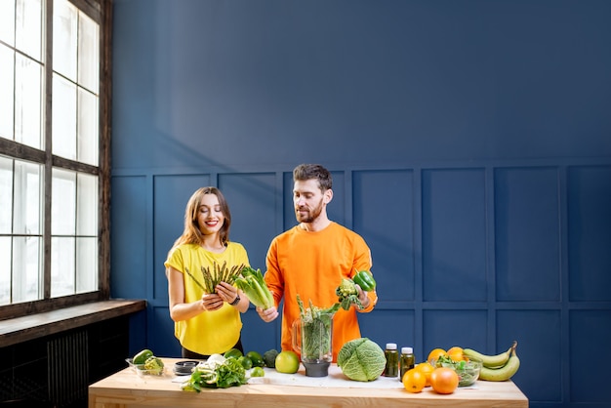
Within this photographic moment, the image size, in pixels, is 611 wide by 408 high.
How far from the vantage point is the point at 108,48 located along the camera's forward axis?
5344 mm

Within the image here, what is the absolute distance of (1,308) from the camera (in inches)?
152

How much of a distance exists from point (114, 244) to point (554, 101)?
368 centimetres

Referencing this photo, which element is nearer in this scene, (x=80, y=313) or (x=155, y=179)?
(x=80, y=313)

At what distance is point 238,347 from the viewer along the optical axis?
3.39 metres

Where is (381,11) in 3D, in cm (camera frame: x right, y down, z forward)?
(60, -152, 510)

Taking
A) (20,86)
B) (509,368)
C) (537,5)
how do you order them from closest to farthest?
1. (509,368)
2. (20,86)
3. (537,5)

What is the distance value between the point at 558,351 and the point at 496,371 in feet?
7.98

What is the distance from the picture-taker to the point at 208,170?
5191mm

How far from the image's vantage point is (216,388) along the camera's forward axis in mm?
2619

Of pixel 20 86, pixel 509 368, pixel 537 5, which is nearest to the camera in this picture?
pixel 509 368

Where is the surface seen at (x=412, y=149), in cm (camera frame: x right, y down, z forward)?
(83, -42, 502)

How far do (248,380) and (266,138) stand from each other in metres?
2.78

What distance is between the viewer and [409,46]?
5.05 metres

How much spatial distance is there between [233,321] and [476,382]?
4.05ft

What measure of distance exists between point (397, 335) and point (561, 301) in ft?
4.10

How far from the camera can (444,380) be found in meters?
2.46

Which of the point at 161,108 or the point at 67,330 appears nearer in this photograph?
the point at 67,330

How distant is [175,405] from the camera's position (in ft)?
8.57

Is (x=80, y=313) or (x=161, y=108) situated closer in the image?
(x=80, y=313)

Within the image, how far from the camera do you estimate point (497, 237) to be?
4934 mm

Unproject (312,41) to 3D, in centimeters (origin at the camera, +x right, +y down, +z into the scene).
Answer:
(6, -130, 516)

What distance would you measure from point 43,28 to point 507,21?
3402mm
